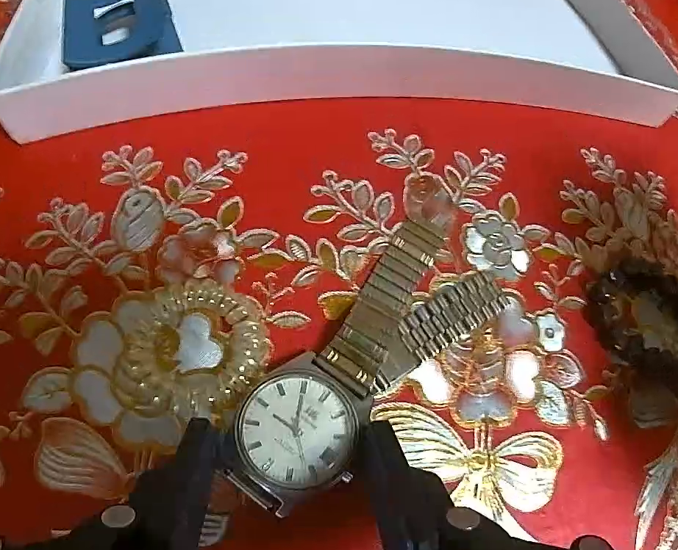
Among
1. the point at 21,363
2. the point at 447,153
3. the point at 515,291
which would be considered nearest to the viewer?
the point at 21,363

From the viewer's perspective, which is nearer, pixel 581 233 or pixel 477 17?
pixel 581 233

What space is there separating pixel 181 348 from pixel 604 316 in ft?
0.500

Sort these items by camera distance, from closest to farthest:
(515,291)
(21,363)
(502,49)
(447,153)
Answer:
(21,363) → (515,291) → (447,153) → (502,49)

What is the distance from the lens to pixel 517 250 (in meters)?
0.158

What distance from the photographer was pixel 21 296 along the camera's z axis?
0.427ft

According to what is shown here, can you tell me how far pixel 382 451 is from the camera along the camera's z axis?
10.2 centimetres

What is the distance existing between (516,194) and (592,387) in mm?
79

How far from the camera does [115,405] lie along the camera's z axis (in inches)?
4.74

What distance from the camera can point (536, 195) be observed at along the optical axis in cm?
17.0

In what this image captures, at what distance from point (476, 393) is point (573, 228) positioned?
0.083 meters

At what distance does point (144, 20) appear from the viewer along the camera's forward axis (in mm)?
153

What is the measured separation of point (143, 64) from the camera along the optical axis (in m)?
0.138

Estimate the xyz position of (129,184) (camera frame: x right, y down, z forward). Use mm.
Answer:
(-76, -35, 152)

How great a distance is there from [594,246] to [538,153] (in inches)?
1.83

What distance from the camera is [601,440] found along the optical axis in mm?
133

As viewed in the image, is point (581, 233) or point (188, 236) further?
point (581, 233)

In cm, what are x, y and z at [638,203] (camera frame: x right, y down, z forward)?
(14.3, -3.8, 18.0)

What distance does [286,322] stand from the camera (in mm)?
137

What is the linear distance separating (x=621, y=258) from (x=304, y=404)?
144 mm

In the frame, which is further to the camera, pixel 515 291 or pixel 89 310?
pixel 515 291

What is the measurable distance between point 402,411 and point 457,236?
64 mm

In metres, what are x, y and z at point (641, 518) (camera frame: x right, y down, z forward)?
(0.117, 0.085, 0.123)
